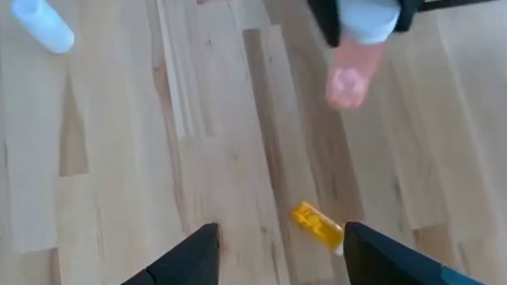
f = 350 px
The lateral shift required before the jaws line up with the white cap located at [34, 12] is 21.5 cm left.
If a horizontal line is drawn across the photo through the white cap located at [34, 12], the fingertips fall below it.
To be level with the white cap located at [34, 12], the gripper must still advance 26.2 cm.
